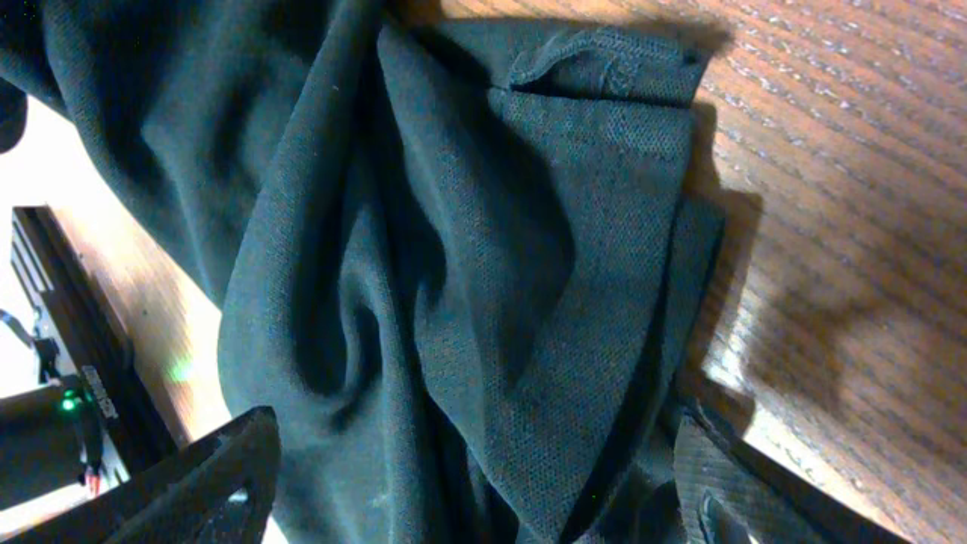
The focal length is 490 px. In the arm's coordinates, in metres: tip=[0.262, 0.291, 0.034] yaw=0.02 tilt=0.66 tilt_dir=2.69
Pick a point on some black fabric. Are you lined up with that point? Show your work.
Black fabric: at (404, 188)
Where the gripper would land if it went straight down: (497, 435)
Offset right in the picture: about -0.052 m
Offset up in the picture: about 0.051 m
Picture right, in the arm's axes = (cos(yaw), sin(yaw)) = (cos(0.02), sin(0.02)) = (1.000, 0.020)
Picture up, in the arm's axes = (-sin(yaw), cos(yaw)) = (-0.020, 1.000)
Move = offset right * picture right + offset up * picture up = -0.052 * (1.000, 0.020) + 0.051 * (-0.020, 1.000) = (-0.053, 0.050) m
Target = tip + move = (0.262, 0.291) + (-0.053, 0.050) = (0.209, 0.341) m
Length of the move = sqrt((-0.053)^2 + 0.050^2) = 0.073 m
Lined up (within 0.02 m)? 0.073 >= 0.02, so no
